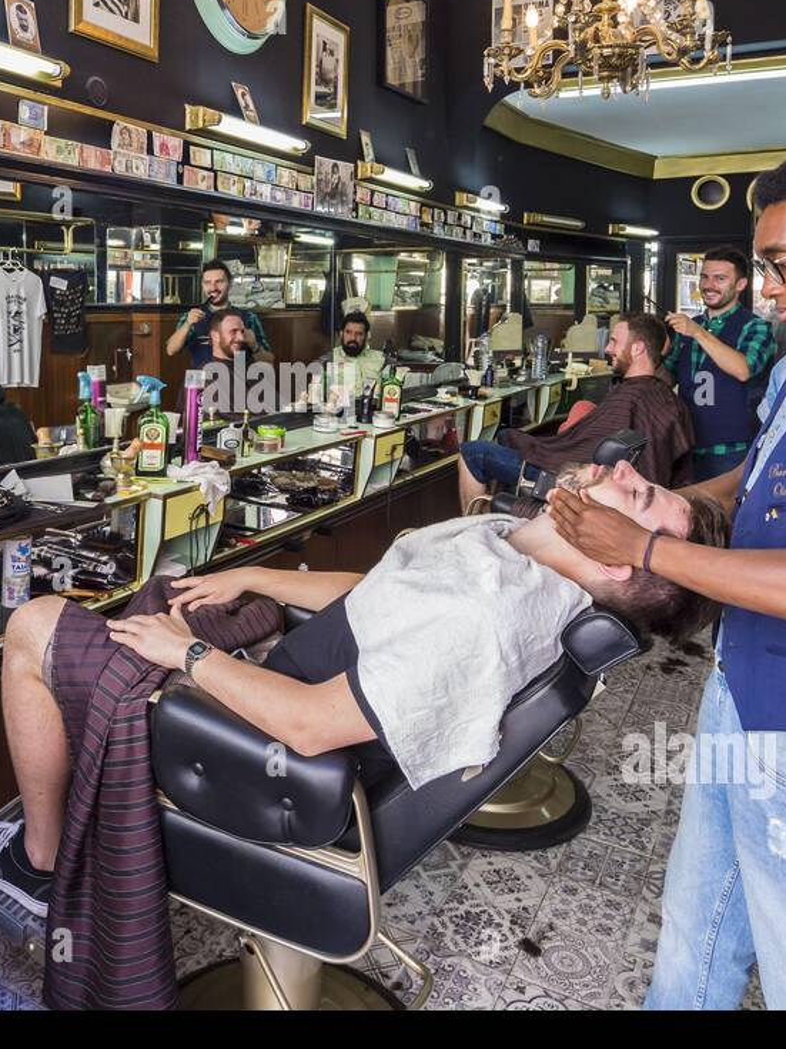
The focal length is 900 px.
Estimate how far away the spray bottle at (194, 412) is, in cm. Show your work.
Edge pixels: (194, 370), (190, 463)
True size ≈ 36.8 cm
Size in pixels = √((194 - 190)² + (463 - 370)²) = 93 px
Depth = focal length × true size / size in pixels = 900 × 36.8 / 93 = 356.1 cm
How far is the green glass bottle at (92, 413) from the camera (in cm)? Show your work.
Edge pixels: (87, 369), (87, 448)
True size ≈ 29.5 cm
Size in pixels = 448 - 369 = 79 px
Depth = focal length × true size / size in pixels = 900 × 29.5 / 79 = 336.1 cm
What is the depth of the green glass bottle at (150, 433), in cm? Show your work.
Edge pixels: (155, 379), (149, 476)
True size ≈ 35.1 cm
Size in pixels = √((155 - 149)² + (476 - 379)²) = 97 px
Depth = focal length × true size / size in pixels = 900 × 35.1 / 97 = 325.7 cm
